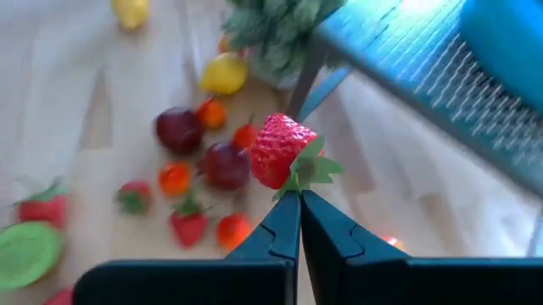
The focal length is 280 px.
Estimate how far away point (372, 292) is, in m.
0.046
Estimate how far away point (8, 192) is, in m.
0.244
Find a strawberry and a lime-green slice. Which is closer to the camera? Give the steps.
Strawberry: pixel (289, 163), depth: about 10.7 cm
Lime-green slice: pixel (30, 241), depth: about 20.3 cm
Comparison: 10.7 < 20.3
Answer: strawberry
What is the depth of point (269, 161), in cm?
10.7
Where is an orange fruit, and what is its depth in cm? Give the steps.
Location: (174, 174)
Opposite edges: (175, 163), (175, 196)
Apparent span = 196 - 163 = 33 px
Real span: about 3.0 cm
Depth = focal length * real span / apparent span = 280 * 3.0 / 33 = 25.5 cm
